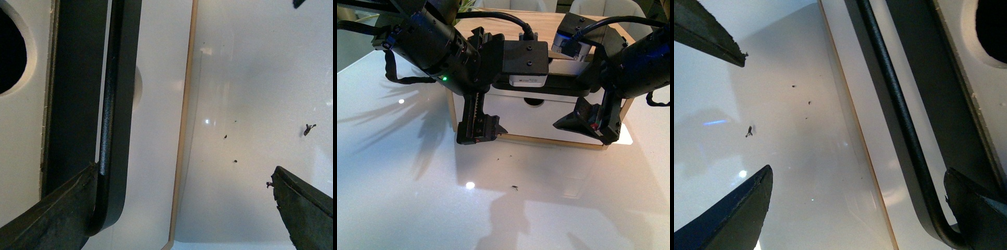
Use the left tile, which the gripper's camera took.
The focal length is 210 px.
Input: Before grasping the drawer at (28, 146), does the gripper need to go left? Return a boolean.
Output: true
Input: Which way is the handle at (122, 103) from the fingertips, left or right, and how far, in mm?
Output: 28 to the left
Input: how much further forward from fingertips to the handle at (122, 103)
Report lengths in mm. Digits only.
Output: 8
